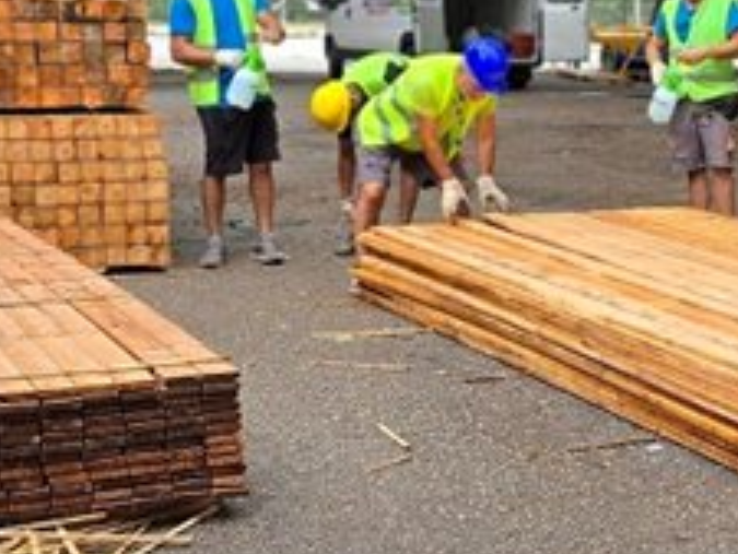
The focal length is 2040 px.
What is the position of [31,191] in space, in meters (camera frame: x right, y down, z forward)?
(-1.76, -0.46, 11.37)

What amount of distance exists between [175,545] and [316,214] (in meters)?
8.36

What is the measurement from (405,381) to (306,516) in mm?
2042

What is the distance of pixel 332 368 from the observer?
28.9 ft

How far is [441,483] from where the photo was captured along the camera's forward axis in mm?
6838

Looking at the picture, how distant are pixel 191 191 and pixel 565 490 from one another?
32.1ft

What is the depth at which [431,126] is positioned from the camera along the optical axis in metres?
10.6

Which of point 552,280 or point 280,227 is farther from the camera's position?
point 280,227

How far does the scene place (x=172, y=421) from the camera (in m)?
6.34

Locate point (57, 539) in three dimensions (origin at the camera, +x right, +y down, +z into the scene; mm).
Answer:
(-858, 741, 6028)

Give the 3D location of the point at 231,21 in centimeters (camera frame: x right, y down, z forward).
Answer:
(-73, -139, 1141)

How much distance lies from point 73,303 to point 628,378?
199 centimetres

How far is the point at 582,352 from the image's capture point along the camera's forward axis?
26.0 feet

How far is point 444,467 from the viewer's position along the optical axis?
7061 mm

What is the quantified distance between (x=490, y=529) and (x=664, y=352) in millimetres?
1273

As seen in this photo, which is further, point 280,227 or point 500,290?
point 280,227

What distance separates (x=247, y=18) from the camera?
451 inches

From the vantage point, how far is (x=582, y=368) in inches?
313

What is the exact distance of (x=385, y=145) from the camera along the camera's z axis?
10892 mm

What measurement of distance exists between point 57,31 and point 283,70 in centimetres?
2508
